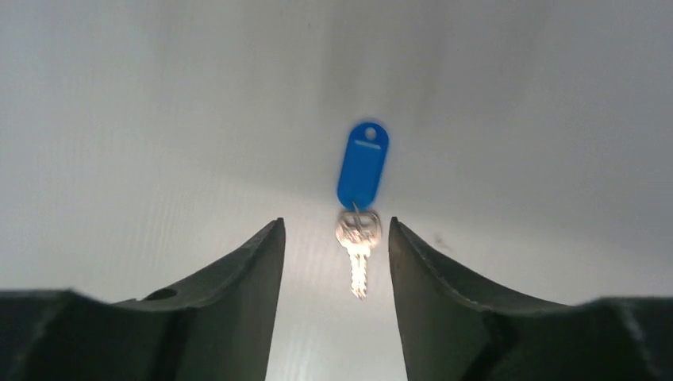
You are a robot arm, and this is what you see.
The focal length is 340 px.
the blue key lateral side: Right
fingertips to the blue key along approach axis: 2 inches
